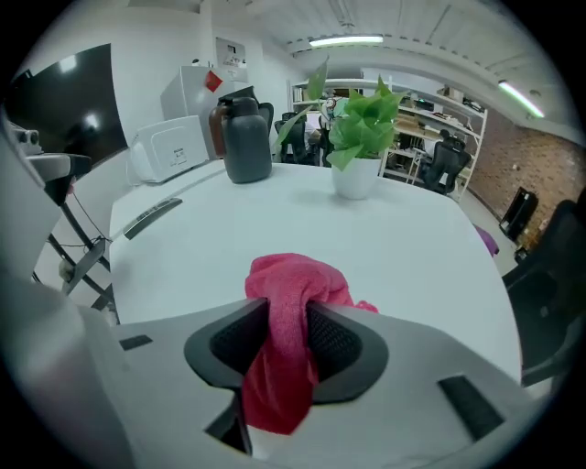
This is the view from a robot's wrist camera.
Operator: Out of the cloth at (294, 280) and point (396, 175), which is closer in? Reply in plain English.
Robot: From the camera's viewpoint, the closer of the cloth at (294, 280) and point (396, 175) is the cloth at (294, 280).
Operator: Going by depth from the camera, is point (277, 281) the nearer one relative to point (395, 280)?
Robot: Yes.
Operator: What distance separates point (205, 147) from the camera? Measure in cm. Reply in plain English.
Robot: Point (205, 147) has a depth from the camera of 58.4 cm.
